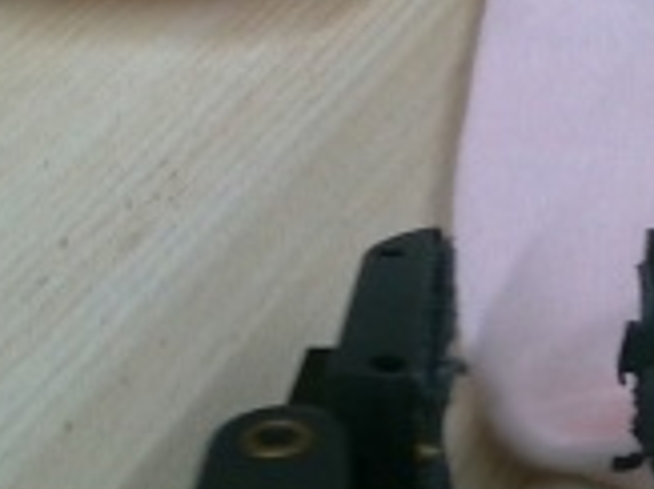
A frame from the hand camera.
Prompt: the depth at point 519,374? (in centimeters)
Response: Roughly 13.1 cm.

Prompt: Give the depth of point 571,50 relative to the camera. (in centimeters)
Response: Roughly 16.0 cm.

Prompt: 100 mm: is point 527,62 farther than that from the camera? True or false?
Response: True.

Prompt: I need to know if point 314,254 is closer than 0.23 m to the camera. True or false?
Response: True.

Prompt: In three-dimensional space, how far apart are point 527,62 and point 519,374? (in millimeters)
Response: Roughly 61 mm.

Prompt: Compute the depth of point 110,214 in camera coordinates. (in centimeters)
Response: Roughly 14.6 cm.

